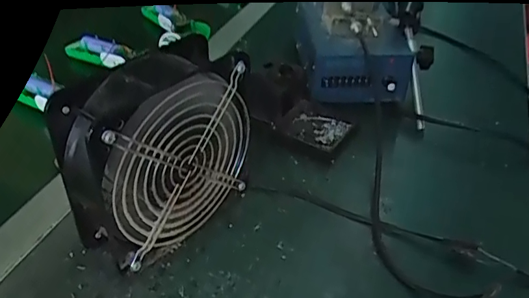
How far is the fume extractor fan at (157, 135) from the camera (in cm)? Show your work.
Edge pixels: (65, 188), (247, 111)
Physical span ~ 14.5 cm
Span in the image = sqrt((247 - 65)**2 + (188 - 111)**2) = 198 px
Focal length ~ 500 px
Depth = focal length * physical span / span in the image = 500 * 14.5 / 198 = 36.6 cm
